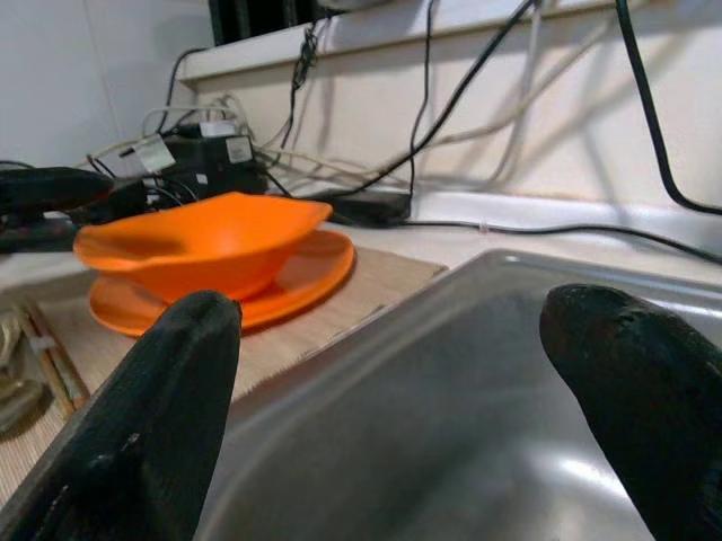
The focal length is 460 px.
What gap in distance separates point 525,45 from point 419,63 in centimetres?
11.8

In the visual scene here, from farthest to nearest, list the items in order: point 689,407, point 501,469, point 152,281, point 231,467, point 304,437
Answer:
1. point 501,469
2. point 152,281
3. point 304,437
4. point 231,467
5. point 689,407

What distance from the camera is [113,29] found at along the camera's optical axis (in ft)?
2.42

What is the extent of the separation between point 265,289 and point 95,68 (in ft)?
1.94

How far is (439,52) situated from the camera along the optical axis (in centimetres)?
47.3

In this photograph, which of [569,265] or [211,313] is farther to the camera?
[569,265]

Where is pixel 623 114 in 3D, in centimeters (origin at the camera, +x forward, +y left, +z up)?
(39.0, -22.9, 12.8)

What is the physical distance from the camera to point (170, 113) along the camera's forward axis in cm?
79.2

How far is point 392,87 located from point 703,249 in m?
0.35

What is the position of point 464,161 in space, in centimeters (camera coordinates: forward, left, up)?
(50.9, -11.9, 11.3)

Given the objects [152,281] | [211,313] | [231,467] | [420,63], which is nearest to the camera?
[211,313]

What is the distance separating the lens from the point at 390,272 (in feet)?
1.33

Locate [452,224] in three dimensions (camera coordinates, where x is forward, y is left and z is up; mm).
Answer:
(497, -104, 42)

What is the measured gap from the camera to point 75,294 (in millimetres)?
418

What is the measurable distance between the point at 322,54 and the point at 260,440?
0.50m

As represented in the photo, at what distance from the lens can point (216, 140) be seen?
0.67 m

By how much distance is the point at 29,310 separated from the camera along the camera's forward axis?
0.38 m

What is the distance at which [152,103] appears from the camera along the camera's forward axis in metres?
0.79

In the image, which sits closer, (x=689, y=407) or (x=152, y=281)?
(x=689, y=407)

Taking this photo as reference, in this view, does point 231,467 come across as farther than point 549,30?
No

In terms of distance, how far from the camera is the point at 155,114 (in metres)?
0.79

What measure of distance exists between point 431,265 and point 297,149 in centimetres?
36.7

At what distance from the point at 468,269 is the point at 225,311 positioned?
32.7 centimetres
